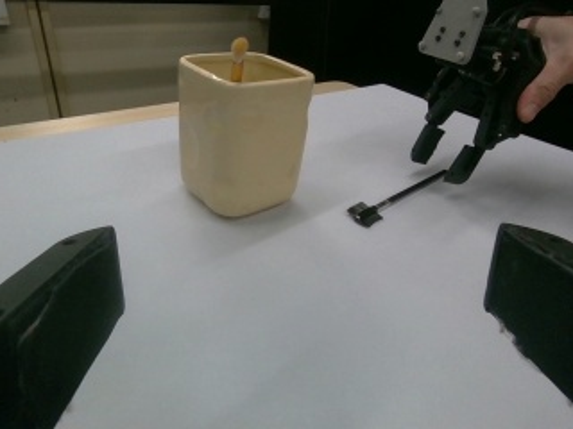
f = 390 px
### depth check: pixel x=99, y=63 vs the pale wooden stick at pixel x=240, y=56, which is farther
Pixel x=99, y=63

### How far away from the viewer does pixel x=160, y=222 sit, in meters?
Around 0.295 meters

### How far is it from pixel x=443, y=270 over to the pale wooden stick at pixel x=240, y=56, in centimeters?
Around 20.7 centimeters

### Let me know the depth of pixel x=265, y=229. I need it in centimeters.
Around 30.6 centimeters

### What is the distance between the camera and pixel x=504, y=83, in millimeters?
Around 337 millimeters

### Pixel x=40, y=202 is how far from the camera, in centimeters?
Around 29.4 centimeters

